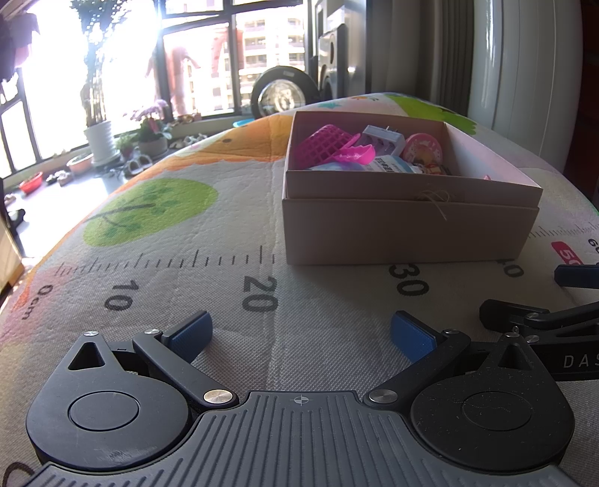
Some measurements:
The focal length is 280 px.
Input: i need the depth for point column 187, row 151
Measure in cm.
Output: 40.9
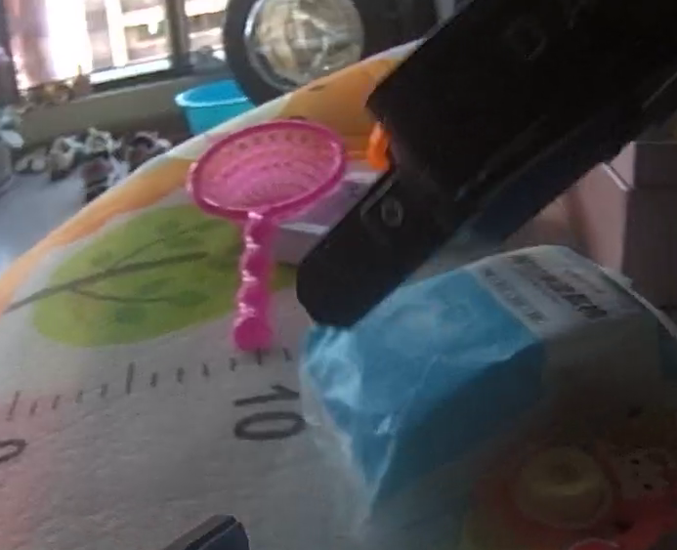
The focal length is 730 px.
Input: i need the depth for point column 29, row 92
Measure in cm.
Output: 252.4
